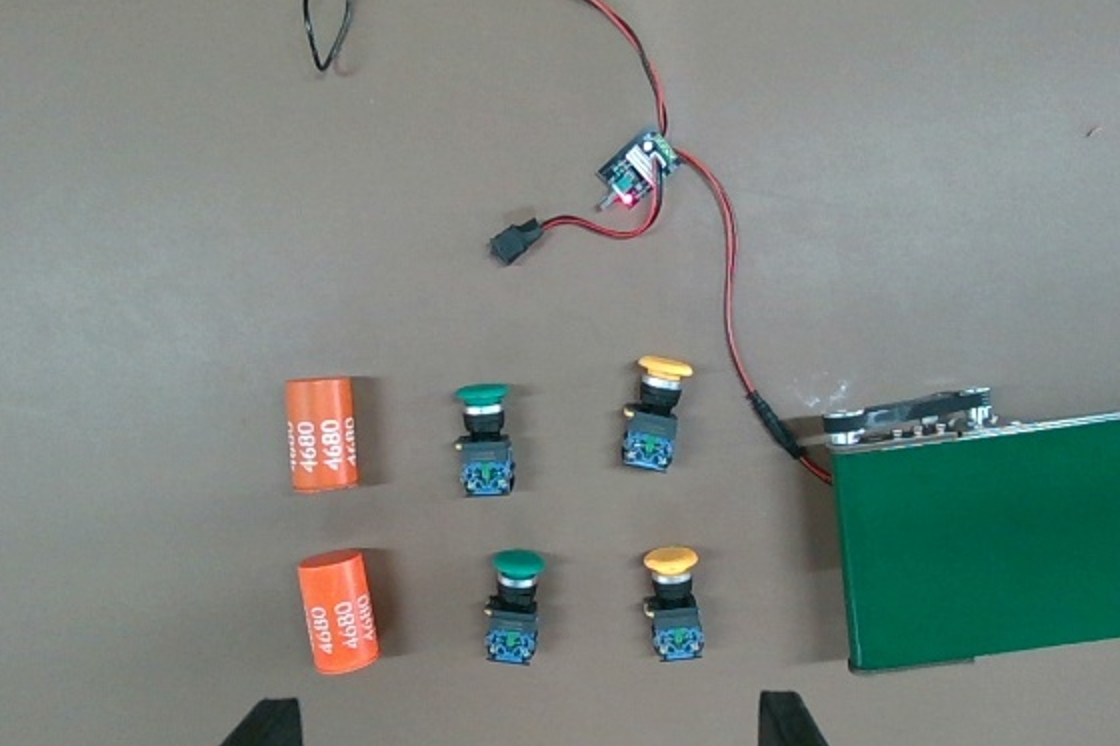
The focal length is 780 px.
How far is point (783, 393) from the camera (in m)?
0.570
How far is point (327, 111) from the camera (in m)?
0.552
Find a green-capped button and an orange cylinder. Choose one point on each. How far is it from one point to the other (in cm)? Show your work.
Green-capped button: pixel (519, 563), depth: about 56.2 cm
Orange cylinder: pixel (319, 403), depth: about 53.9 cm
Offset across the image: about 17.9 cm
Depth offset = 56.2 - 53.9 = 2.3 cm
Distance = sqrt(offset across the image^2 + depth offset^2) = sqrt(17.9^2 + 2.3^2) = 18.0 cm
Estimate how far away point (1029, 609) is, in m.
0.509
